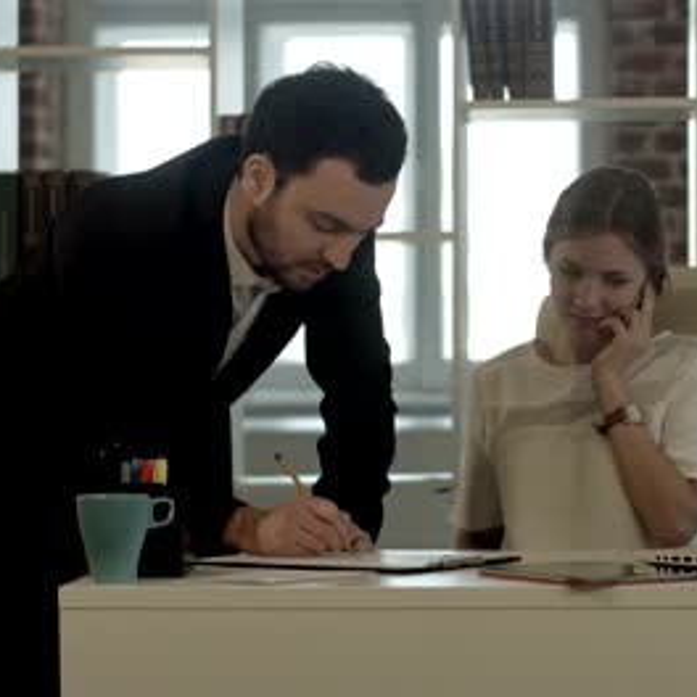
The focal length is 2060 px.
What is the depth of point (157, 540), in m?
2.096
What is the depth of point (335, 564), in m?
2.258
